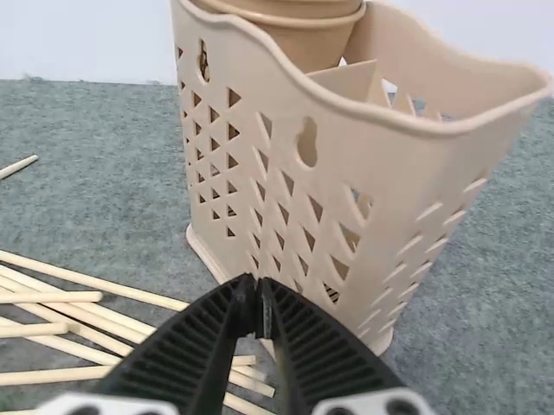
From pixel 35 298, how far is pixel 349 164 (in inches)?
7.45

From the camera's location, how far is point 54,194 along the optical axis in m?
0.28

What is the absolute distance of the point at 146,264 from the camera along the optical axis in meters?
0.24

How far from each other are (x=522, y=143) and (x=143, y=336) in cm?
41.1

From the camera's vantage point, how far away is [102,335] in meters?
0.20

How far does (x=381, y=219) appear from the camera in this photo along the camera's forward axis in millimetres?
117

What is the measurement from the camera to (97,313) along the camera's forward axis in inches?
8.20

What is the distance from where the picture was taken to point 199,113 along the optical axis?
18.2 centimetres

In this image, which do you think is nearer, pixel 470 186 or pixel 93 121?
pixel 470 186

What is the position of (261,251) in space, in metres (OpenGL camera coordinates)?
(-0.011, -0.020, -0.183)

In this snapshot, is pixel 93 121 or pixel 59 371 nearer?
pixel 59 371

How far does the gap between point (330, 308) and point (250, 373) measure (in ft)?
0.23

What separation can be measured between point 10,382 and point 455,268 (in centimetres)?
26.5

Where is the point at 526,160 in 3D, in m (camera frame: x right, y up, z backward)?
(0.240, 0.048, -0.390)

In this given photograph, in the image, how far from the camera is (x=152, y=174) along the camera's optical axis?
30.7 centimetres

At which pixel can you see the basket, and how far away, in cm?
[346, 173], 11.5 cm

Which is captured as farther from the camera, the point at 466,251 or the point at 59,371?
the point at 466,251

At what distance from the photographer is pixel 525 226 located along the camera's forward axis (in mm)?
315
